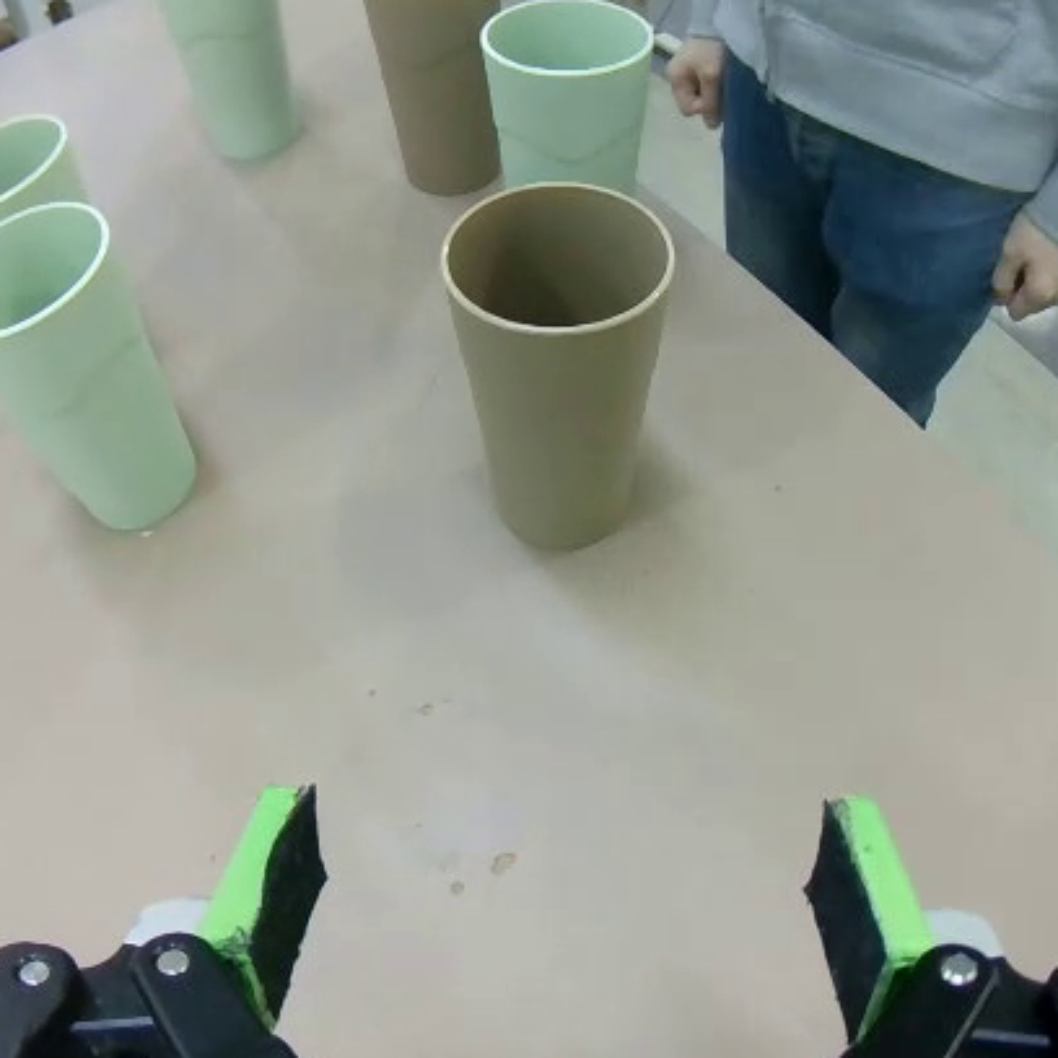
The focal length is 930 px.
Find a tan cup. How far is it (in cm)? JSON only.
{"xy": [561, 268], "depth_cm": 39.0}
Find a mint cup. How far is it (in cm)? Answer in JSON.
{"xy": [66, 398], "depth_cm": 37.9}
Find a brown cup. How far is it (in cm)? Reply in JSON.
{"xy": [444, 105], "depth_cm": 54.6}
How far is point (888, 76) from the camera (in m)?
0.580
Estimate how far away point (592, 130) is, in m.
0.441
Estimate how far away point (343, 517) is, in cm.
47.0
